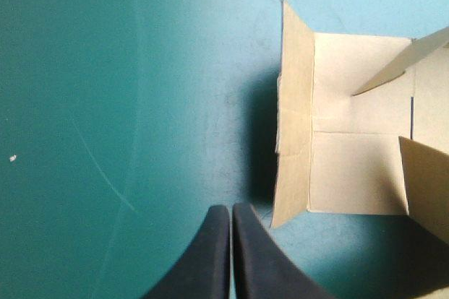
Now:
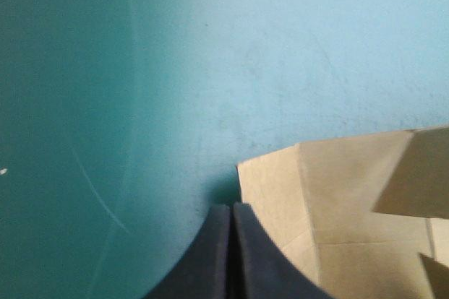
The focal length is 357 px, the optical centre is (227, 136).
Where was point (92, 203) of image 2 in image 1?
[102, 184]
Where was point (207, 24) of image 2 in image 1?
out of view
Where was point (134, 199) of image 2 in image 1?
[142, 180]
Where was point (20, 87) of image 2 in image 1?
[25, 70]
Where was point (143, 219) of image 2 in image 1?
[152, 199]
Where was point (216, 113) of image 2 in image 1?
[223, 88]
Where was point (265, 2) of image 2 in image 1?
out of view
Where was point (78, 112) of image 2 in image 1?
[83, 93]
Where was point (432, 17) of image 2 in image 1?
out of view
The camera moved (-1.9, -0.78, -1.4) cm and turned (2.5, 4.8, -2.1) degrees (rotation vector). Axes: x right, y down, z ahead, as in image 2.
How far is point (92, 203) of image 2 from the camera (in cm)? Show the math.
In image 1: (102, 184)
Lens distortion: small
Corrected for the turn = (102, 184) rotated by (-2.5, -4.8, 2.1) degrees = (64, 197)
Disparity in x = 64 − 92 = -28 px
Pixels from centre = 64 − 227 = -163 px
Depth = (focal length × move right − pixels from centre × move ahead) / disparity = (357 × (-1.9) − (-163) × (-1.4)) / (-28) = (-678.3 − 228.2) / (-28) = -906.5 / (-28) = 32.4 cm
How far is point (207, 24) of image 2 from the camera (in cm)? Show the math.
In image 1: out of view, so can't triangulate
Estimated depth ≈ 35.4 cm
